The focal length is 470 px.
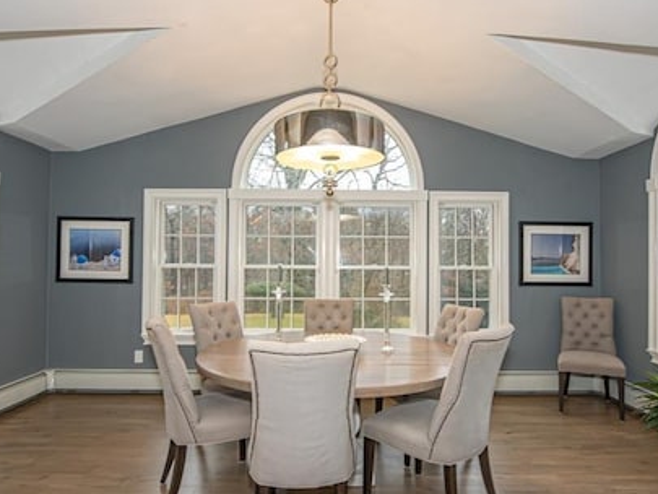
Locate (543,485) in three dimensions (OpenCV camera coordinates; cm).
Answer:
(127, 140, 274)

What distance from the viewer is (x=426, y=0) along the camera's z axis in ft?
9.50

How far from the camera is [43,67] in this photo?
3.52 m

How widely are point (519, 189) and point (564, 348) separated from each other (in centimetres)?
163

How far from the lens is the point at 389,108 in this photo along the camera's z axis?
4873 mm

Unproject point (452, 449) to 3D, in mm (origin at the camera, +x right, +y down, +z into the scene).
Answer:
(585, 955, 2204)

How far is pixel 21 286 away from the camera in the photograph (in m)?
4.38

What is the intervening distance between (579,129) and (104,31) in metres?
3.81

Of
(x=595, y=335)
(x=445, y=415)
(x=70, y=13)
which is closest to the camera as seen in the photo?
(x=445, y=415)

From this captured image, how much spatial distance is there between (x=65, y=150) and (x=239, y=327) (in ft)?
8.49

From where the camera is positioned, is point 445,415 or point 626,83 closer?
point 445,415

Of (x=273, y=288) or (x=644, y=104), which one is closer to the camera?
(x=644, y=104)

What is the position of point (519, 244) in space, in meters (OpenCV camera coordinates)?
(1.94, -0.02, 4.81)

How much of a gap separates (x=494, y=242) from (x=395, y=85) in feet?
6.12

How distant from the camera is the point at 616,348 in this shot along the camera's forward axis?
447 centimetres

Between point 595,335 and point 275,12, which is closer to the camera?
point 275,12

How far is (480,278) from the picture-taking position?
4838 mm

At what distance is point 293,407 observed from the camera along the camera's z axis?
1.91m

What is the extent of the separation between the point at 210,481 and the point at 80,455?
104 centimetres

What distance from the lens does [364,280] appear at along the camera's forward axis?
15.9 ft

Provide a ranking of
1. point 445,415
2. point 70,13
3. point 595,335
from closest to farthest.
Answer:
point 445,415
point 70,13
point 595,335

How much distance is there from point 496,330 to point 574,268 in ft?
10.2

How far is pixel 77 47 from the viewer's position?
3402 millimetres
